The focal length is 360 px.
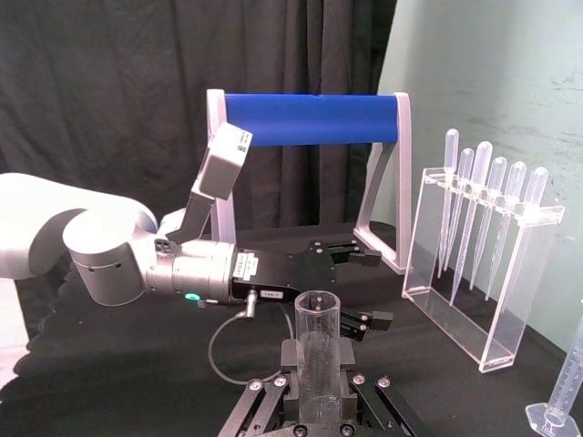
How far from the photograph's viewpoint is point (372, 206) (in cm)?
68.0

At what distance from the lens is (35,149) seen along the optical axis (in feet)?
3.515

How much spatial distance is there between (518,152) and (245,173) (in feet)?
2.359

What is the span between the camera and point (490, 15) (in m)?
0.807

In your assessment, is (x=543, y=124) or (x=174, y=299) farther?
(x=543, y=124)

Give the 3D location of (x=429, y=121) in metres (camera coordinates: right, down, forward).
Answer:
(0.395, -0.303, 1.050)

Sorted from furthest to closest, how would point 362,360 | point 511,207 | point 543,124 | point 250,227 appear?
point 250,227
point 543,124
point 362,360
point 511,207

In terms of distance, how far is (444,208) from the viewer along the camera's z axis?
46.7cm

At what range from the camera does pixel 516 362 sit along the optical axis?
406mm

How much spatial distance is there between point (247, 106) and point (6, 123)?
95.5 cm

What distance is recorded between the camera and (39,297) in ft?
4.066

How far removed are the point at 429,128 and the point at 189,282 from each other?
0.941 metres

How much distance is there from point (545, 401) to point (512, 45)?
28.42 inches

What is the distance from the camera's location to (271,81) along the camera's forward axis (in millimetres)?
1004

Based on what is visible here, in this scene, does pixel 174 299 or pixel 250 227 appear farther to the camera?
pixel 250 227

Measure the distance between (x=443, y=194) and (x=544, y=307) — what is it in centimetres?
47.1

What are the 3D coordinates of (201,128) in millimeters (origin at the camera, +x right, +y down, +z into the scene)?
(-285, -293, 1096)

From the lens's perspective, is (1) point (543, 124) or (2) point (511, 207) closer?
(2) point (511, 207)

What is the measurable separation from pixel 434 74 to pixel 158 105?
0.804 m

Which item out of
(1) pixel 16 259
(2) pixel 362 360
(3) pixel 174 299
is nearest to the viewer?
(1) pixel 16 259

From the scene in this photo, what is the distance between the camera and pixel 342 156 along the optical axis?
83.8 cm

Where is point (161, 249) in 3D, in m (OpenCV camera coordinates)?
(-0.117, 0.023, 0.315)

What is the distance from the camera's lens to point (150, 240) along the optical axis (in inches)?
12.80
